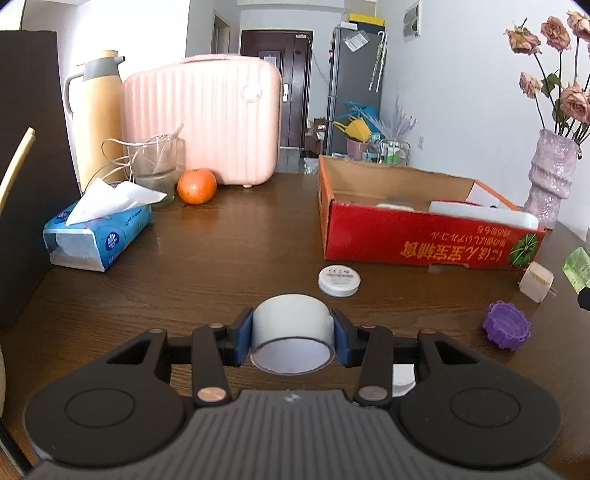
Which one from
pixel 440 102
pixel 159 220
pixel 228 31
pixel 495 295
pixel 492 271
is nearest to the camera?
pixel 495 295

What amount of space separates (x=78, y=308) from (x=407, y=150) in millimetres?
2143

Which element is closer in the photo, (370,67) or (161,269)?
(161,269)

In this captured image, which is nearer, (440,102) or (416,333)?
(416,333)

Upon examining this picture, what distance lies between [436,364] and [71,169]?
0.469 metres

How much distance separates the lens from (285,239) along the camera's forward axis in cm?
34.2

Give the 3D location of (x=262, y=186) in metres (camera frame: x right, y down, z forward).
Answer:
(-0.057, -0.112, 0.505)

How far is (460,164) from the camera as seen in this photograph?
48.37 inches

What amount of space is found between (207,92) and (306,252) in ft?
1.031

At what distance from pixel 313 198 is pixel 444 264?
0.810 ft

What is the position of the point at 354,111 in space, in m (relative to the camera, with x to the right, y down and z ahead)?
(0.605, -1.325, 2.439)

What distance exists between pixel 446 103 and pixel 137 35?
2.813 metres

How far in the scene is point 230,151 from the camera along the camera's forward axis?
1.471 ft

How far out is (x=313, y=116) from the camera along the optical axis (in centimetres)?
427.2

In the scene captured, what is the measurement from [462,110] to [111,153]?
5.076ft

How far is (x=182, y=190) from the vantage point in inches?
15.77

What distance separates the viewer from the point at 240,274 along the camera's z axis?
0.905ft

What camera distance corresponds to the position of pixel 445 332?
0.214 meters

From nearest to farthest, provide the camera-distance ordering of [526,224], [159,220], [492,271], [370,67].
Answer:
1. [526,224]
2. [492,271]
3. [159,220]
4. [370,67]

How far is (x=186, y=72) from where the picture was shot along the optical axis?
0.369m

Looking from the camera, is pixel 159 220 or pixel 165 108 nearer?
pixel 159 220

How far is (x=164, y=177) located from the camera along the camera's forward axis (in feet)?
1.315

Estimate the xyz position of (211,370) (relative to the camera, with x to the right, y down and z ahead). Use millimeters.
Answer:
(-23, 35, 70)
